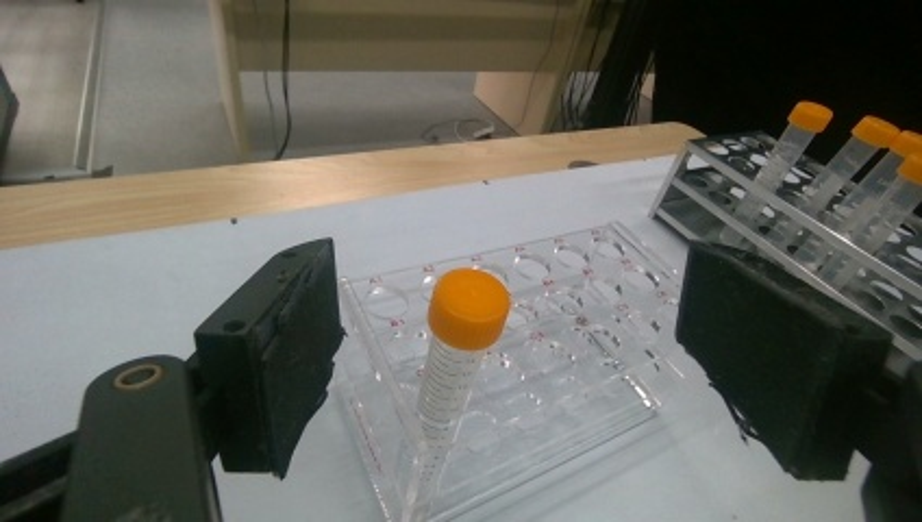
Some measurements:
**Question:** How far do you reckon the centrifuge tube seen at (807, 118) is from the orange cap seen at (468, 307)? Report lengths in mm. Digits only.
**Answer:** 293

**Question:** Let's figure out how wide the orange cap seen at (468, 307) is. Report lengths in mm. Digits only.
**Answer:** 19

**Question:** Order the orange cap seen at (468, 307) and the centrifuge tube seen at (807, 118) by distance to the camera: which is closest?
**Answer:** orange cap

